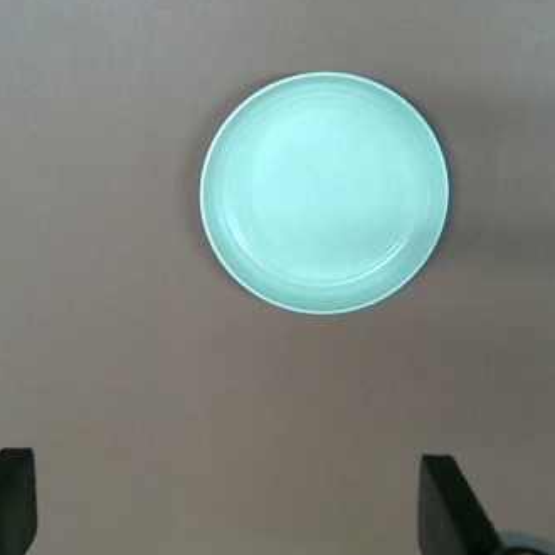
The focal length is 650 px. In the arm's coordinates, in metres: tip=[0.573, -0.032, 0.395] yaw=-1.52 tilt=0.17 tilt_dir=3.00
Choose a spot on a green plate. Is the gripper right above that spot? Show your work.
Green plate: pixel (323, 197)
Going straight down, the gripper lands at: (274, 192)
Error right in the picture ≈ 0.042 m
Error up in the picture ≈ -0.004 m
Picture right, in the arm's axes = (cos(yaw), sin(yaw)) = (cos(-1.52), sin(-1.52)) = (0.051, -0.999)
Picture up, in the arm's axes = (-sin(yaw), cos(yaw)) = (0.999, 0.051)
Move = error right × picture right + error up × picture up = 0.042 × (0.051, -0.999) + (-0.004) × (0.999, 0.051) = (-0.002, -0.042) m
Goal = tip + move = (0.573, -0.032) + (-0.002, -0.042) = (0.571, -0.074) m
Length of the move = √((-0.002)² + (-0.042)²) = 0.042 m
Lined up (within 0.02 m)? 0.042 ≥ 0.02, so no
